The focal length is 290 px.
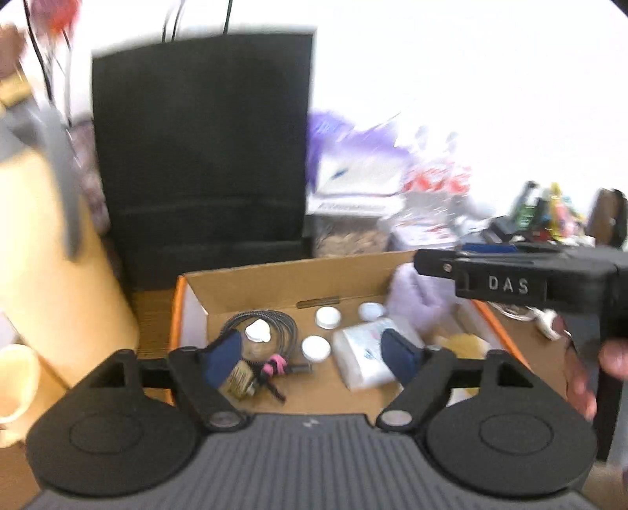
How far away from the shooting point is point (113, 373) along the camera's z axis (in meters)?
0.076

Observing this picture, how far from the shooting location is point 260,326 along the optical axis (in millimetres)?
328

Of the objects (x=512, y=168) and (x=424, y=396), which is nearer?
(x=424, y=396)

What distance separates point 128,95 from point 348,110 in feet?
0.983

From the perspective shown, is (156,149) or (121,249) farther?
(121,249)

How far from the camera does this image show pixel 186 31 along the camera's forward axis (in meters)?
0.265

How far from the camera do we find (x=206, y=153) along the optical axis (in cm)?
29.0

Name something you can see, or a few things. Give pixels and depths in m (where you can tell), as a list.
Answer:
- flat white packet (367, 359): 0.268 m
- open cardboard box (297, 282): 0.350 m
- lilac cloth (417, 298): 0.324 m
- coiled black cable (280, 321)

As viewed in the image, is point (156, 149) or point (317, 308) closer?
point (156, 149)

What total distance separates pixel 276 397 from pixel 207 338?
0.110 m

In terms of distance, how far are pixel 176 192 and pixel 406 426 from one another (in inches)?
13.02

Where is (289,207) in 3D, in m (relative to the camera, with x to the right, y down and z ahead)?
(-0.028, -0.066, 0.349)

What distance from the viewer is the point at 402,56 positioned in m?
0.347

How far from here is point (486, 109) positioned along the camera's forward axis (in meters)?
0.421

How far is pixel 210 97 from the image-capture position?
255mm

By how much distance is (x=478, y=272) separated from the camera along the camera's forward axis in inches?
5.73

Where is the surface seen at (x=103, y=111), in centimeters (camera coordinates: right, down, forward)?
(-22.9, -16.5, 22.9)

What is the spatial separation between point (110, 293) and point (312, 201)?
23.5 cm
